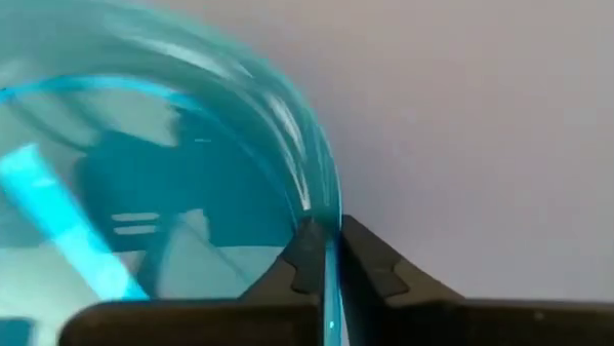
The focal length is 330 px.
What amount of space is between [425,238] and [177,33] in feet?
0.335

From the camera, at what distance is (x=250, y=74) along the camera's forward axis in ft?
0.327

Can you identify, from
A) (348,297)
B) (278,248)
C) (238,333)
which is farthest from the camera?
(278,248)

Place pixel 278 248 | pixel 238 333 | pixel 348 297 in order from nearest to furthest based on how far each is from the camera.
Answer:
pixel 238 333 < pixel 348 297 < pixel 278 248

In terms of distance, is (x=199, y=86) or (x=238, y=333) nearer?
(x=238, y=333)

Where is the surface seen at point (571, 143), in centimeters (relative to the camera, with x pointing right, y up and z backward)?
(8.7, 1.0, -11.0)

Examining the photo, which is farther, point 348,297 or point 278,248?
point 278,248

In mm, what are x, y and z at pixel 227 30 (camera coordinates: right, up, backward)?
(-23, 41, -94)

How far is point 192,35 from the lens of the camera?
96 millimetres

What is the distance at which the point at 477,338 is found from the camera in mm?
36

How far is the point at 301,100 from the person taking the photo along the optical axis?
0.331 ft

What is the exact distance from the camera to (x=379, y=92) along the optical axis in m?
0.101

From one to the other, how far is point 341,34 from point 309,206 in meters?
0.054

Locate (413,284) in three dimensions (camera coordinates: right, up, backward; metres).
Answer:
(0.020, -0.021, -0.062)

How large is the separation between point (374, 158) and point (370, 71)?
27 millimetres

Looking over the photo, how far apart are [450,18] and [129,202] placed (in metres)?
0.116

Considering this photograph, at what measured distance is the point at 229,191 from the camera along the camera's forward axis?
0.111 metres

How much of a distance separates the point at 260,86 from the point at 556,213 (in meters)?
0.109

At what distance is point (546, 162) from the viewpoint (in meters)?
0.111

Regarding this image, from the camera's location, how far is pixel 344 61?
0.099m

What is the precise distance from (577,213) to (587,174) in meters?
0.014

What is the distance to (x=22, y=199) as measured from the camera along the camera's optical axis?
0.344ft
